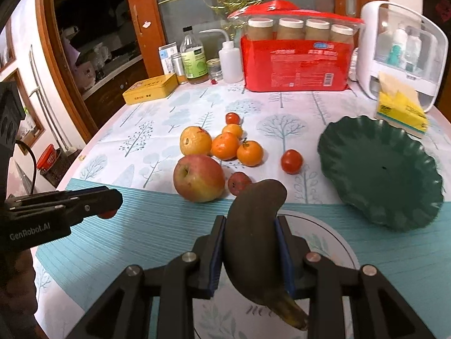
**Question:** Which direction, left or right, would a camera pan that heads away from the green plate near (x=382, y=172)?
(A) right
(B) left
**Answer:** B

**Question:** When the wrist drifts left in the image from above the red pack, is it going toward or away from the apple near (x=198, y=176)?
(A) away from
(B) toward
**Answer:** B

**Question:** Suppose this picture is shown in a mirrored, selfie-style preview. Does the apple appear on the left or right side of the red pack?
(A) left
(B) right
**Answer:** B

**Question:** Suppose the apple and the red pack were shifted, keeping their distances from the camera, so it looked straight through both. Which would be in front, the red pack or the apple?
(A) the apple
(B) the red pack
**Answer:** A

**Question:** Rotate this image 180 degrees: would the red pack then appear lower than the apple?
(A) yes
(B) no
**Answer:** A

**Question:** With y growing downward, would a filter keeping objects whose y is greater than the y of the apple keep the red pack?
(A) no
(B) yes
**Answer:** A

